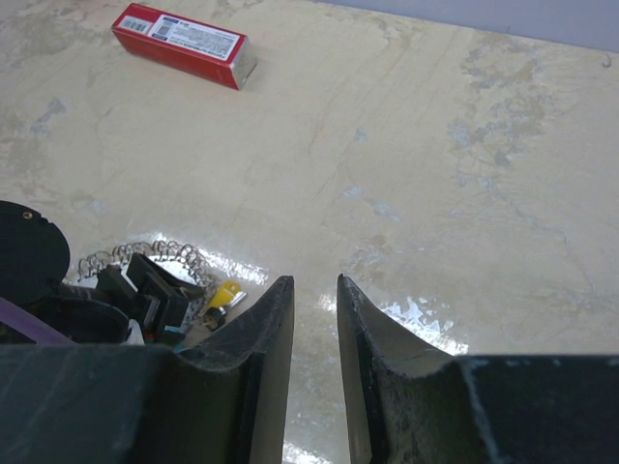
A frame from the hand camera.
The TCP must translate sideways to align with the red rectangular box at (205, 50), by 133 mm to the left.
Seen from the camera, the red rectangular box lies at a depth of 452 mm.
